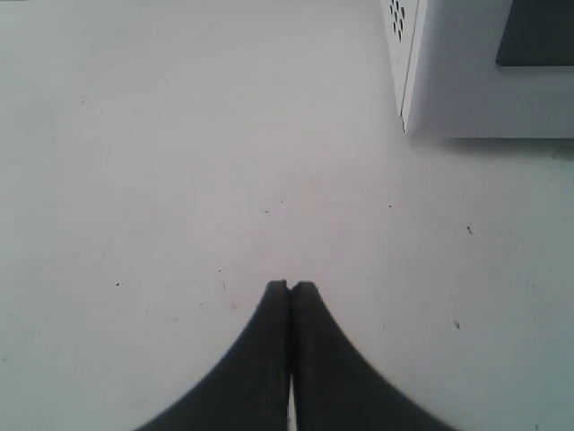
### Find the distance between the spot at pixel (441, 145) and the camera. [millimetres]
364 mm

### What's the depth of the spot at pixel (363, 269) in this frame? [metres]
0.285 m

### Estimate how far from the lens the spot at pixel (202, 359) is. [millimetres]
251 mm

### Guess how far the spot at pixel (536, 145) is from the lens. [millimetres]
356 mm

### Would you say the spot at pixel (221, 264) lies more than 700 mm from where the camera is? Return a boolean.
false

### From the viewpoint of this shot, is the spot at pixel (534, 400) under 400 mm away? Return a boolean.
true

